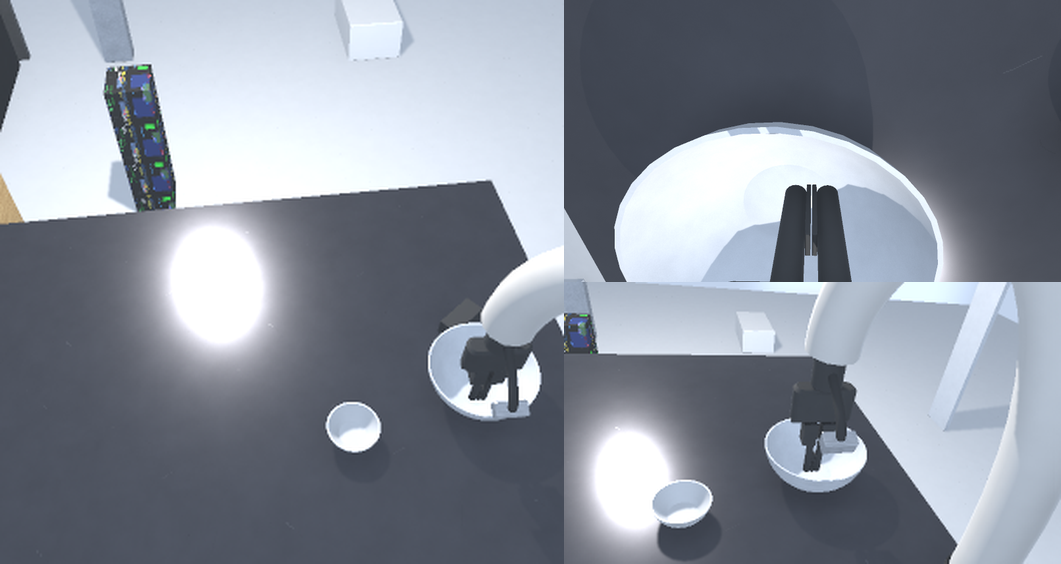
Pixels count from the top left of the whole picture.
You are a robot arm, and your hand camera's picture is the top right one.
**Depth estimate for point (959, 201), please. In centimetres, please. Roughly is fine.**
about 21 centimetres

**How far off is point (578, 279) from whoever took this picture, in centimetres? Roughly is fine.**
about 154 centimetres

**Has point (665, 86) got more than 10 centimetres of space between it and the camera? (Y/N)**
Y

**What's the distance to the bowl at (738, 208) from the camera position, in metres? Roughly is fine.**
about 0.21 metres

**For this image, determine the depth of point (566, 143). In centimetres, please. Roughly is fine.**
about 19 centimetres

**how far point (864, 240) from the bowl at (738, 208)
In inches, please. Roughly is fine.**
about 4 inches

